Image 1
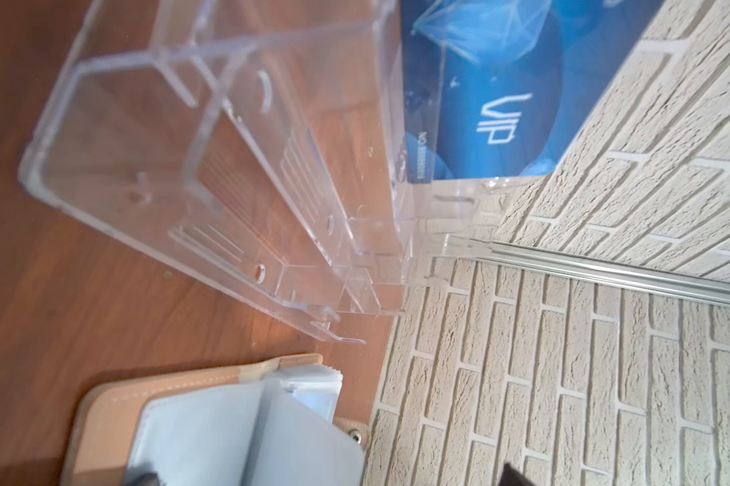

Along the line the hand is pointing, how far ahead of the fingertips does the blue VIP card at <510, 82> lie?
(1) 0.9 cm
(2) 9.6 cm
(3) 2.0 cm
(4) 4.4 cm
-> 4
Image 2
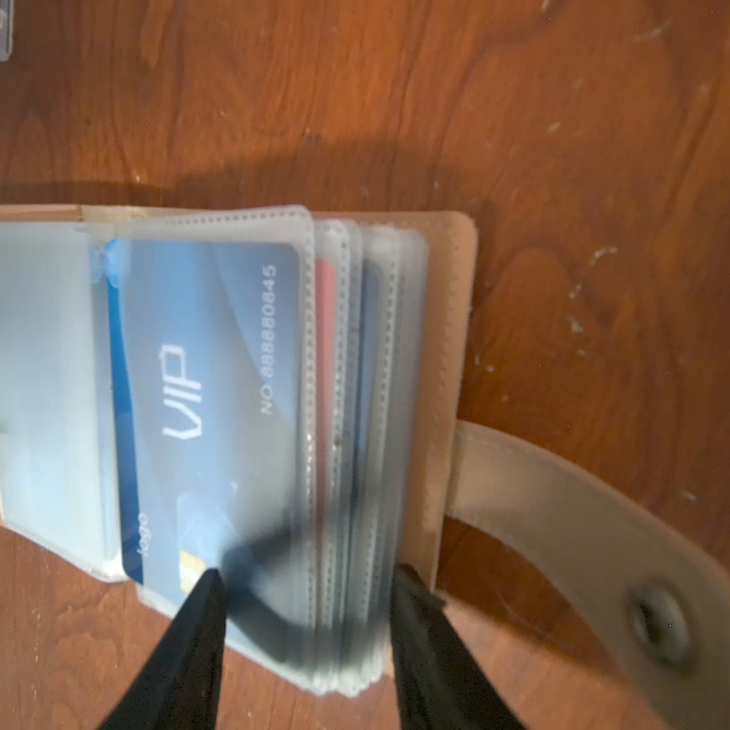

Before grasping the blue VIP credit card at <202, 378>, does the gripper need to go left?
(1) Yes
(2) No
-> 1
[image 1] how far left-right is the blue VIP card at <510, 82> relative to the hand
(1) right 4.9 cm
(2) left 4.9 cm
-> 1
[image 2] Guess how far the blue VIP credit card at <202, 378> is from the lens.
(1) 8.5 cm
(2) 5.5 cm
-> 1
